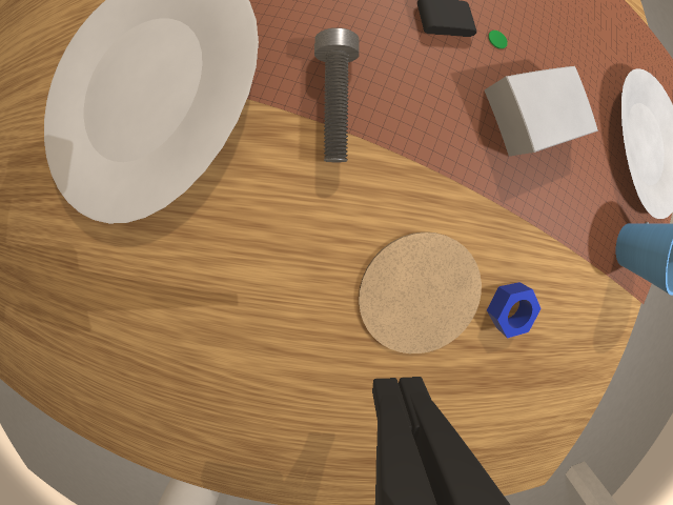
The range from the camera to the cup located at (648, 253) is 16.1cm.
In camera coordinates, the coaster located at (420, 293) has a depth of 21.4cm.
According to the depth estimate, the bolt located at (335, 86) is 16.8cm from the camera.
